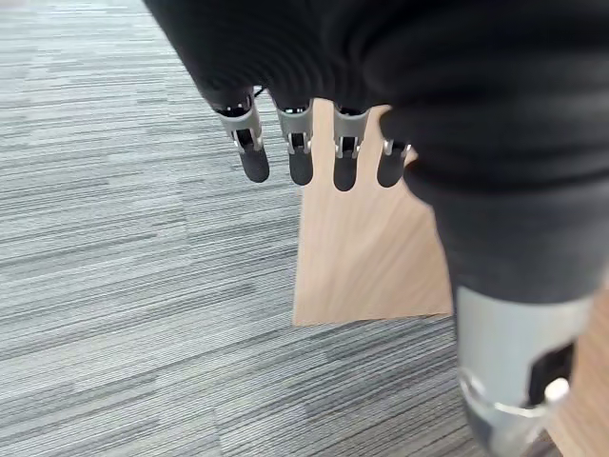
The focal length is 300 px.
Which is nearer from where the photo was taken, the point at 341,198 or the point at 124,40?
the point at 341,198

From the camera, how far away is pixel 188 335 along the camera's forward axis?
497mm

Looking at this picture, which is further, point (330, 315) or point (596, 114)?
point (330, 315)

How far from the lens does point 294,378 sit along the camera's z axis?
1.583 ft

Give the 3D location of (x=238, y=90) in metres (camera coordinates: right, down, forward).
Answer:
(-0.021, -0.045, 0.087)

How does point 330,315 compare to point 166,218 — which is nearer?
point 330,315

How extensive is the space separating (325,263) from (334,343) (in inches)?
8.68

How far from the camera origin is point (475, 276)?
66mm

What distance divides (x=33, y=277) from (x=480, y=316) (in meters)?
0.689

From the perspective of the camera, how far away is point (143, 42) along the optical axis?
992mm

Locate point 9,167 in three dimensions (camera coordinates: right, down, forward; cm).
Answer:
(-65.8, -17.2, 64.2)

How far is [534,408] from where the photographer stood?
0.075 m

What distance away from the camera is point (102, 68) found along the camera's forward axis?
883 mm

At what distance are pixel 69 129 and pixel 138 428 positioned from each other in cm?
71.5

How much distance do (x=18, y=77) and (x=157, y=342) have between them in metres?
0.904

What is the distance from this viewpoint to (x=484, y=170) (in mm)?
53

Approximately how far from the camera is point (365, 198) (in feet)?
0.938
